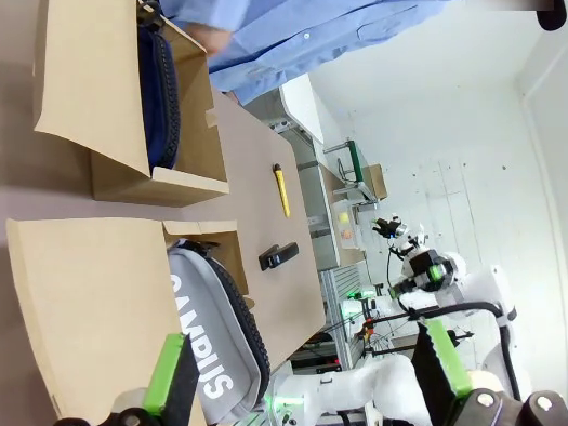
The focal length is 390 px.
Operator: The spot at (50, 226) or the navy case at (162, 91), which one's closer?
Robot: The spot at (50, 226), by the look of it.
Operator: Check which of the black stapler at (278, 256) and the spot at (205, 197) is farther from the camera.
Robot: I'd go with the black stapler at (278, 256).
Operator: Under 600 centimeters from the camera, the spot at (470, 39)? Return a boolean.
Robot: True
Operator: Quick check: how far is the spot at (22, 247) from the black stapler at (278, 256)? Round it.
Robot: Best guess: 67 centimeters.
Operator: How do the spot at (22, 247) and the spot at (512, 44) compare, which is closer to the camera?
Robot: Going with the spot at (22, 247).
